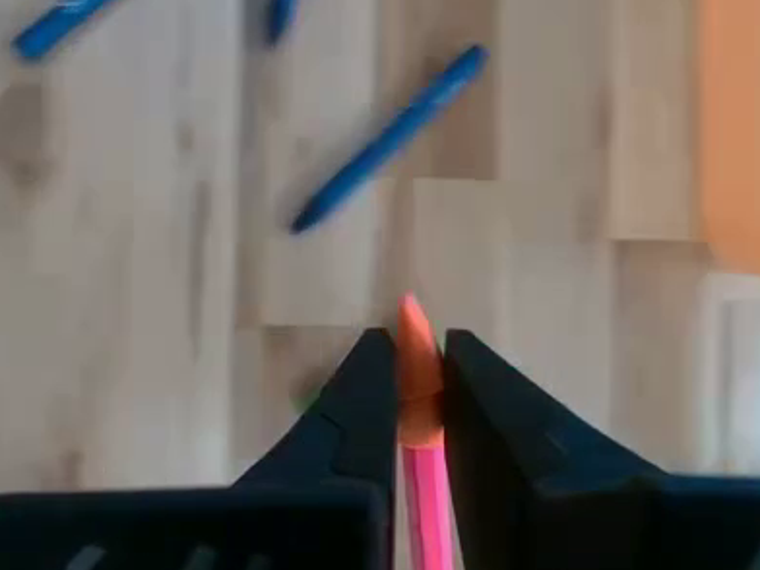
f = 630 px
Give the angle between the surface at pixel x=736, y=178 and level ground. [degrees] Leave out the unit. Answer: 0
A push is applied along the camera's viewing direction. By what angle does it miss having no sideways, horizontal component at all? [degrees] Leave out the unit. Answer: 12
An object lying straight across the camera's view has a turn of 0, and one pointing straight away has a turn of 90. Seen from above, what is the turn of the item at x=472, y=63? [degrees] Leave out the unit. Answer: 45
